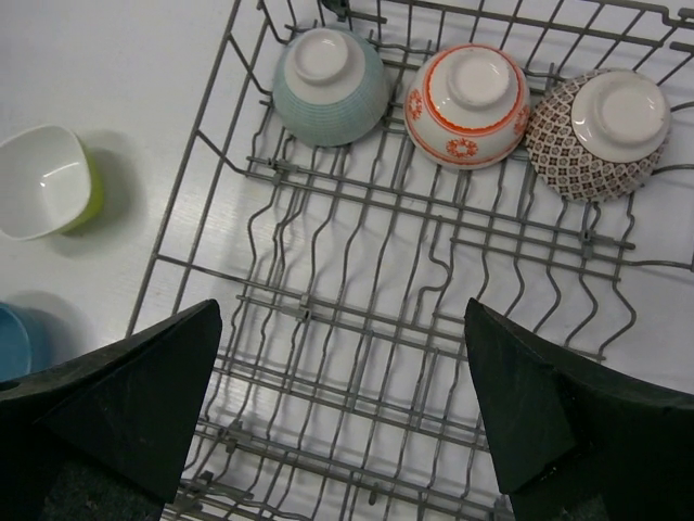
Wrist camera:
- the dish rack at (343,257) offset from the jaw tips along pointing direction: 17 cm
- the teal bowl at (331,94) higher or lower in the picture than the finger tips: Higher
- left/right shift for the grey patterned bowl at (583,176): Right by 19 cm
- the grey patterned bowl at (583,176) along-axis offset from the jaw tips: 20 cm
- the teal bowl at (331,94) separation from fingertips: 26 cm
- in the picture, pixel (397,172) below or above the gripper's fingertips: Above
